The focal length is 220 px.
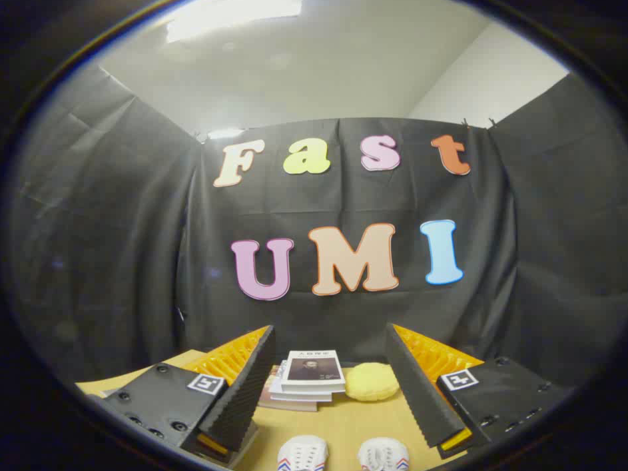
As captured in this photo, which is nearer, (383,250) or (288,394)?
(288,394)

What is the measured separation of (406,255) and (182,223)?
1.178 m

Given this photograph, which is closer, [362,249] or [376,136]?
[362,249]

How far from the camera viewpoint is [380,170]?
1.030m

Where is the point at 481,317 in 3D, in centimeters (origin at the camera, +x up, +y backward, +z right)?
(-42.2, -70.4, 75.0)

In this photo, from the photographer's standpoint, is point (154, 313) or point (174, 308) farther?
point (174, 308)

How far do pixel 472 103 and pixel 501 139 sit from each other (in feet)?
3.262

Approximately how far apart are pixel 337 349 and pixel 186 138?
1.649m

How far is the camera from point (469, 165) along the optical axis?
3.048 ft

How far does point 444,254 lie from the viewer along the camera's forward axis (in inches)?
33.18

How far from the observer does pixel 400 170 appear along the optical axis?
1009mm

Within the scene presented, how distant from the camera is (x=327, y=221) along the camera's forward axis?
99.9 cm

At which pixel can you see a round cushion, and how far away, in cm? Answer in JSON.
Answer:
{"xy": [372, 382], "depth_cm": 44.4}

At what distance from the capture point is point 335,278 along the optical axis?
0.930 metres

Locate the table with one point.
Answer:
[355, 422]

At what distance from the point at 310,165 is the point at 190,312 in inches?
42.73

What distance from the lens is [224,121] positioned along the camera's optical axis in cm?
276.4

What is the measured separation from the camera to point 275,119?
2925mm

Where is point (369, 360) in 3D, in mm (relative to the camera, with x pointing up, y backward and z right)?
(-639, -800, 233)
